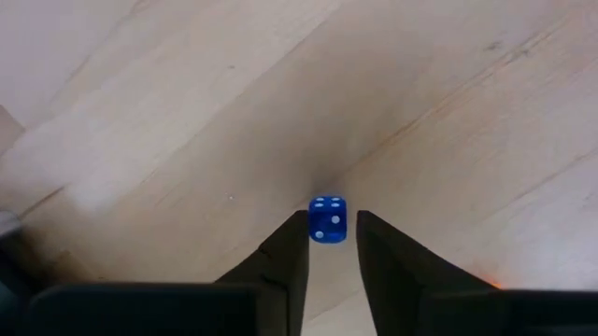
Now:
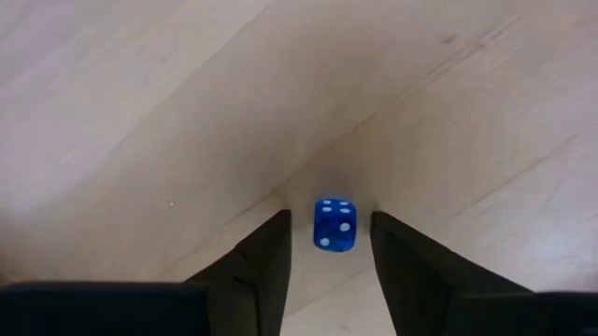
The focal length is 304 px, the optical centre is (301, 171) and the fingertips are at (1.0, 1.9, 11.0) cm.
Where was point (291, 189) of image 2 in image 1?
[339, 187]
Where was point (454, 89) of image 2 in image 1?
[497, 92]
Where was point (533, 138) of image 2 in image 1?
[573, 138]
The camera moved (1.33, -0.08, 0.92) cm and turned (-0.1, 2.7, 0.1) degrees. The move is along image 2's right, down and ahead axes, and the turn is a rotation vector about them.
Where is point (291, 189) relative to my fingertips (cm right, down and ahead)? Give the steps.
Match in image 1: (339, 187)
Lens distortion: small
Without the rotation = (339, 187) rotated by (0.1, -2.7, -0.1) degrees = (325, 186)
Shift in x = 325 - 291 = 34 px
Pixels from centre = 325 - 301 = 24 px
Depth = (focal length × move right - pixels from centre × move ahead) / shift = (304 × 1.33 - 24 × 0.92) / 34 = (404.32 - 22.08) / 34 = 382.24 / 34 = 11.2 cm
Right of the camera = (x - centre x) × depth / focal length = (291 - 301) × 11.2 / 304 = -0.4 cm
Down from the camera = (y - centre y) × depth / focal length = (189 - 171) × 11.2 / 304 = 0.7 cm
From the fingertips = (right, down, depth) - fingertips = (-0.4, 0.7, 11.2) - (1.0, 1.9, 11.0) = (-1.4, -1.2, 0.2) cm
Between the fingers? maybe
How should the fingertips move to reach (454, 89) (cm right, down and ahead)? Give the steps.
Match in image 1: (497, 92)
Lens distortion: small
Without the rotation = (497, 92) rotated by (0.1, -2.7, -0.1) degrees = (477, 93)
Shift in x = 477 - 454 = 23 px
Pixels from centre = 477 - 301 = 176 px
Depth = (focal length × move right - pixels from centre × move ahead) / shift = (304 × 1.33 - 176 × 0.92) / 23 = (404.32 - 161.92) / 23 = 242.4 / 23 = 10.5 cm
Right of the camera = (x - centre x) × depth / focal length = (454 - 301) × 10.5 / 304 = 5.3 cm
Down from the camera = (y - centre y) × depth / focal length = (89 - 171) × 10.5 / 304 = -2.8 cm
From the fingertips = (right, down, depth) - fingertips = (5.3, -2.8, 10.5) - (1.0, 1.9, 11.0) = (4.3, -4.7, -0.5) cm
Between the fingers? no
